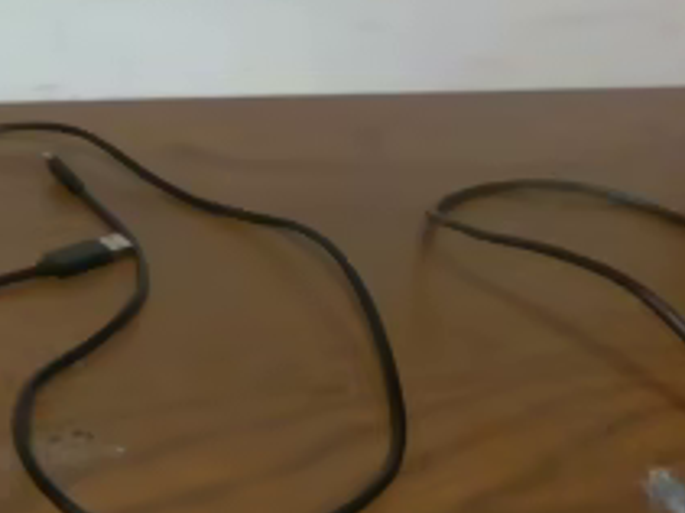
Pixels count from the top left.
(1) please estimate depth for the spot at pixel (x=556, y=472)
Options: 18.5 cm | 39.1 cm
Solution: 39.1 cm
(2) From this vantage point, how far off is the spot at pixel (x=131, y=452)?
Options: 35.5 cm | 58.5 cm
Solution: 35.5 cm
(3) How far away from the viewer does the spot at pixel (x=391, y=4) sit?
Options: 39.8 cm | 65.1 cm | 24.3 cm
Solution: 65.1 cm
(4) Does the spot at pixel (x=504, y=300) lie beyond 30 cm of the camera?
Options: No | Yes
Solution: Yes
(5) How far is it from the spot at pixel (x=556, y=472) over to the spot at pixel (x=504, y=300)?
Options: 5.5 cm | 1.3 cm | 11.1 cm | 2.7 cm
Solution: 11.1 cm
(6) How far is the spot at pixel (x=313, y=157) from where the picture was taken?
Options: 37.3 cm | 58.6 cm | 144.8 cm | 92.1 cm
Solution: 58.6 cm
